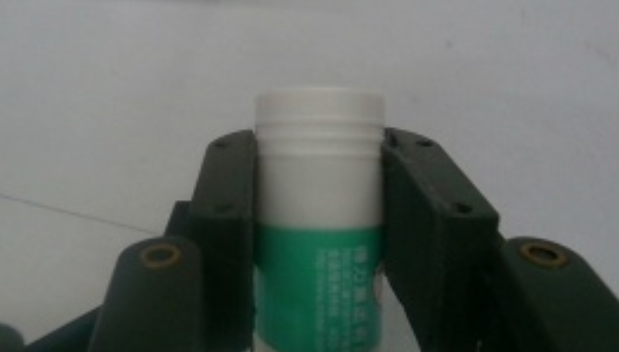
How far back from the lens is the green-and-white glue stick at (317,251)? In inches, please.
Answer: 3in
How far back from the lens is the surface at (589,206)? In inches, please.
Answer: 6in
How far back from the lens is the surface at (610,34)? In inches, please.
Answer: 7in
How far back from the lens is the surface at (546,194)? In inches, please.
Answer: 6in
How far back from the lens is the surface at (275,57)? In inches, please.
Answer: 7in
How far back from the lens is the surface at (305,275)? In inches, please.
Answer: 3in
